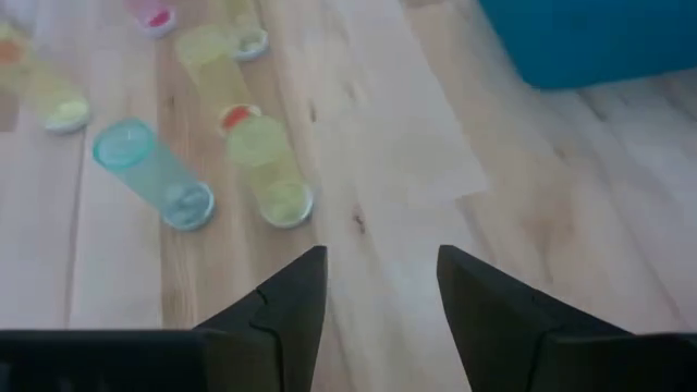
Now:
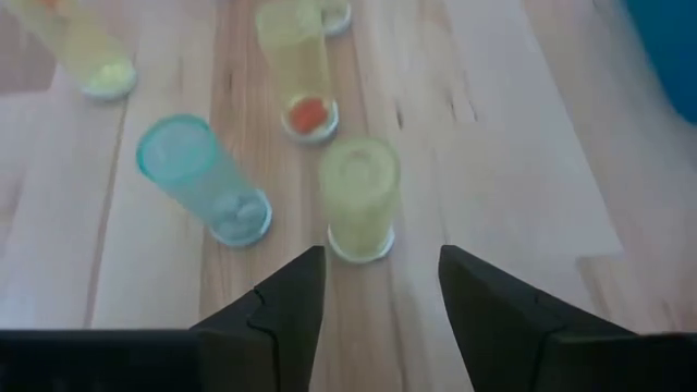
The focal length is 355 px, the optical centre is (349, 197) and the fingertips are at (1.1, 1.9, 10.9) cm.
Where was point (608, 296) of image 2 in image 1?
[482, 224]
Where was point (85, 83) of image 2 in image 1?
[46, 119]
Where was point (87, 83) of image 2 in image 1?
[48, 119]
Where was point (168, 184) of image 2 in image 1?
[119, 169]
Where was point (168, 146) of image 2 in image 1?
[118, 141]
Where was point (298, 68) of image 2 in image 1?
[220, 82]
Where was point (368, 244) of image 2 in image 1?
[292, 211]
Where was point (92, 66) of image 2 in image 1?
[51, 105]
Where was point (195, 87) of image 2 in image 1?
[142, 112]
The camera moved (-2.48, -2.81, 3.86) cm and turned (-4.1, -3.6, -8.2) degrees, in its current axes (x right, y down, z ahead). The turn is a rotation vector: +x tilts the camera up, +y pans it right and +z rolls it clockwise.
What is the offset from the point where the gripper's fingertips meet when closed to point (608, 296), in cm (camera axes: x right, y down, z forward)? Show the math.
Same point in image 1: (482, 224)
Lens distortion: small
With the camera's turn undone = (482, 224) rotated by (4.1, 3.6, 8.2) degrees = (504, 220)
Shift in x = 504 - 608 = -104 px
Pixels from centre = 504 - 349 = 155 px
Depth = (focal length × move right - pixels from centre × move ahead) / shift = (355 × (-2.48) - 155 × 3.86) / (-104) = (-880.4 - 598.3) / (-104) = -1478.7 / (-104) = 14.2 cm
Right of the camera = (x - centre x) × depth / focal length = (608 - 349) × 14.2 / 355 = 10.4 cm
Down from the camera = (y - centre y) × depth / focal length = (296 - 197) × 14.2 / 355 = 4.0 cm
Offset = (right, down, depth) - fingertips = (10.4, 4.0, 14.2) - (1.1, 1.9, 10.9) = (9.3, 2.1, 3.3) cm
Is that point where the fingertips would close? no
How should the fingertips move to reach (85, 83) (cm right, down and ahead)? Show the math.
Same point in image 1: (46, 119)
Lens distortion: small
With the camera's turn undone = (46, 119) rotated by (4.1, 3.6, 8.2) degrees = (92, 56)
Shift in y = 56 - 83 = -27 px
Pixels from centre = 56 - 197 = -141 px
Depth = (focal length × move down - pixels from centre × move ahead) / shift = (355 × (-2.81) - (-141) × 3.86) / (-27) = (-997.55 - (-544.26)) / (-27) = -453.29 / (-27) = 16.8 cm
Right of the camera ≈ -12.7 cm
Down from the camera ≈ -5.5 cm
Offset = (right, down, depth) - fingertips = (-12.7, -5.5, 16.8) - (1.1, 1.9, 10.9) = (-13.8, -7.4, 5.9) cm
Is that point where the fingertips would close? no
